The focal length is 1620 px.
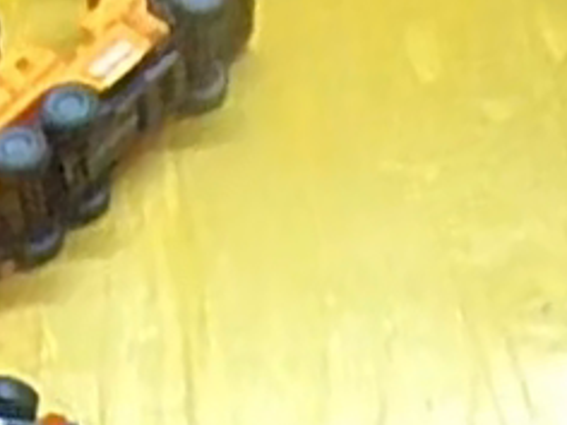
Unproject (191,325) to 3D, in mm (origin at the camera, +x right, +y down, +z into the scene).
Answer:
(-22, 27, 393)

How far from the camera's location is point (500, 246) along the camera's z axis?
407mm

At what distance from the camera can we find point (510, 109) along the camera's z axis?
1.424ft

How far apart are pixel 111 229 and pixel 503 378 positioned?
0.10 m

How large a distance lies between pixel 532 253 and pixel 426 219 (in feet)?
0.09

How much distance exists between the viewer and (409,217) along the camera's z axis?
0.41 meters

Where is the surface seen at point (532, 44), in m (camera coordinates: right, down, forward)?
(0.067, -0.045, 0.448)

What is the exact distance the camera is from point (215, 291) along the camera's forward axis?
0.40m

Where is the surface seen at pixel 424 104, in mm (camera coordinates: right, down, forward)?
(37, -28, 435)

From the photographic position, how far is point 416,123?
0.43 m

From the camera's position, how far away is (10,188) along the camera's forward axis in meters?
0.38

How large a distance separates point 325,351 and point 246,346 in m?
0.02

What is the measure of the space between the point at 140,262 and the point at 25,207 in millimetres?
34

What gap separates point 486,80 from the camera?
44.0 centimetres

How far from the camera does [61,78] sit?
392 mm

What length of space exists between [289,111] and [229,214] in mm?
37

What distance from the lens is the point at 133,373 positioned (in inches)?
15.14
